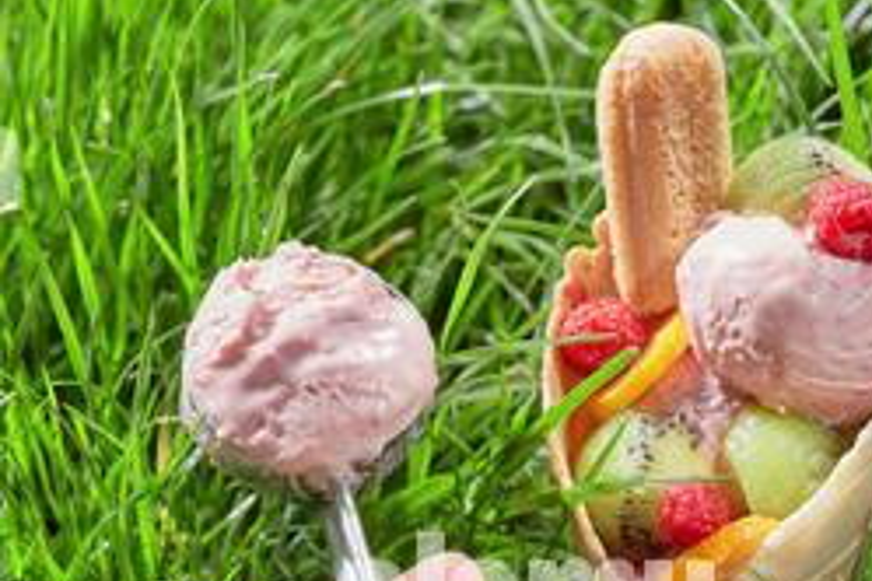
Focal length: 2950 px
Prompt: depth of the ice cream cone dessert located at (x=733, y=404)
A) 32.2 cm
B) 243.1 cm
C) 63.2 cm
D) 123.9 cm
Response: C

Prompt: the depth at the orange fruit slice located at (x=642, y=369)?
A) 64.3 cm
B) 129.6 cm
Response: A

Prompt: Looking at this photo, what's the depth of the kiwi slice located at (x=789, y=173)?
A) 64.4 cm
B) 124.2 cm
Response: A

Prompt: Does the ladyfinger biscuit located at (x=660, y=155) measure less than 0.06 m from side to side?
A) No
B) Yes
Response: B

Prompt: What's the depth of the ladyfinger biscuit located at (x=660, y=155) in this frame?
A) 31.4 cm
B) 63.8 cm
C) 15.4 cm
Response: B

